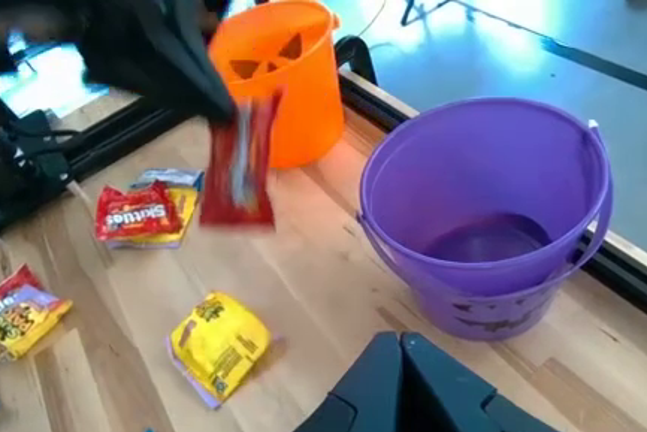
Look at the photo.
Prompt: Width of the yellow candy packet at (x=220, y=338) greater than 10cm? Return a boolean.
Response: false

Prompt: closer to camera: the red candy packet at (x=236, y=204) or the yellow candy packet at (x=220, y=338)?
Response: the red candy packet

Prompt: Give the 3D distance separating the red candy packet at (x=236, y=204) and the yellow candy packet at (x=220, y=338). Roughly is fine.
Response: ~16cm

